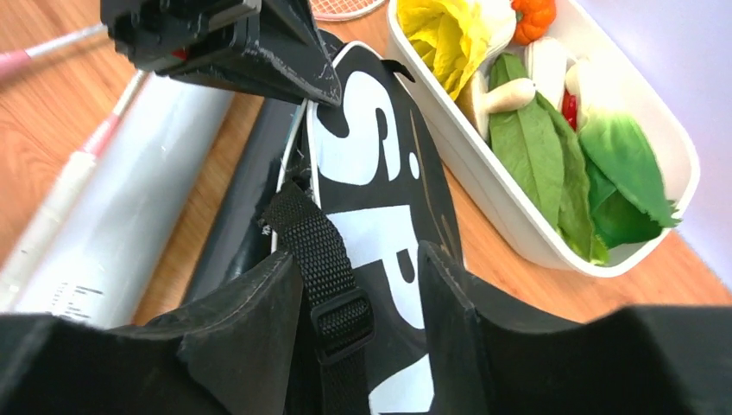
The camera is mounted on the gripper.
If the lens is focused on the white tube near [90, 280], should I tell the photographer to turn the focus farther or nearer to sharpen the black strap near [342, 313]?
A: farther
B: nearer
B
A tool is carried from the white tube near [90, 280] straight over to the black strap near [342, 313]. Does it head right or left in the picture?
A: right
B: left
A
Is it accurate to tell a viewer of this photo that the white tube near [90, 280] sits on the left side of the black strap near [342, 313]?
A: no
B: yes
B
